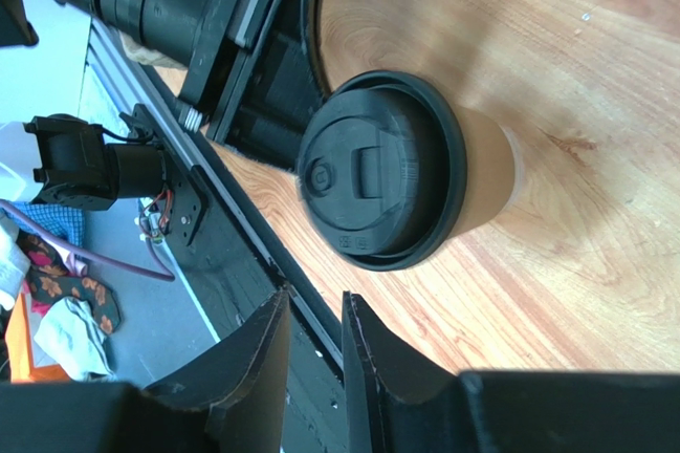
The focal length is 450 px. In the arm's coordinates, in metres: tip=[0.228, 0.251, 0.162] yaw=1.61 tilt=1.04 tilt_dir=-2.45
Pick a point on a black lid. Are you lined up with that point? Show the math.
Black lid: at (384, 151)
Where the gripper would land, going straight down: (510, 255)
Gap right in the image ≈ -0.004 m
Gap up in the image ≈ 0.051 m
Image right, in the arm's axes = (cos(yaw), sin(yaw)) = (cos(1.61), sin(1.61)) = (-0.039, 0.999)
Image up, in the arm's axes = (-sin(yaw), cos(yaw)) = (-0.999, -0.039)
Move = gap right * image right + gap up * image up = -0.004 * (-0.039, 0.999) + 0.051 * (-0.999, -0.039) = (-0.051, -0.006) m
Goal = tip + move = (0.228, 0.251) + (-0.051, -0.006) = (0.177, 0.245) m
Distance to move = sqrt((-0.051)^2 + (-0.006)^2) = 0.051 m
Lined up (within 0.02 m)? 0.051 >= 0.02, so no
